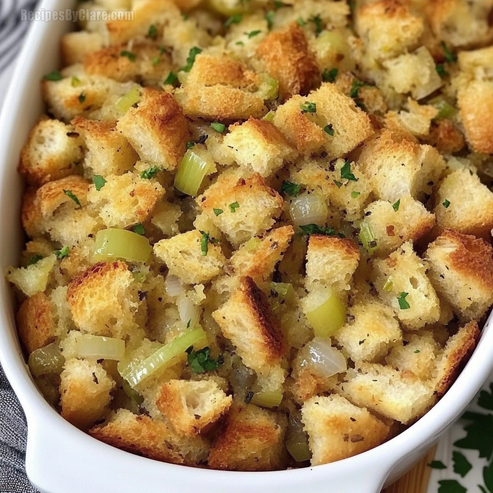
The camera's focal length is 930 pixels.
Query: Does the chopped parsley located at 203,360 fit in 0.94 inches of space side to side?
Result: yes
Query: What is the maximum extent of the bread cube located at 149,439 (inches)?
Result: 1.6 inches or so.
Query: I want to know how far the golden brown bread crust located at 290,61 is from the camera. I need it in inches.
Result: The golden brown bread crust located at 290,61 sits about 14.9 inches away.
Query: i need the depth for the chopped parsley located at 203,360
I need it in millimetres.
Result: It's roughly 326 millimetres from the lens.
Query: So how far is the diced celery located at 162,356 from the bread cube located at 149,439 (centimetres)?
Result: roughly 2.9 centimetres
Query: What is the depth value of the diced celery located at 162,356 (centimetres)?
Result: I'd estimate 32.3 centimetres.
